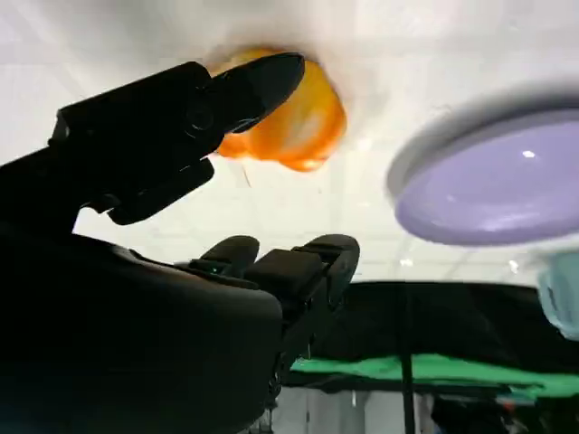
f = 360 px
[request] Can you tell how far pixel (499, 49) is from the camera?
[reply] It's about 19 centimeters away.
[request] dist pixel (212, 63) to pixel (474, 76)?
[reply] I'd say 15 centimeters.
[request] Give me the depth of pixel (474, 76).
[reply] About 21 centimeters from the camera.
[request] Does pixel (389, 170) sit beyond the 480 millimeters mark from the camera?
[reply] No.
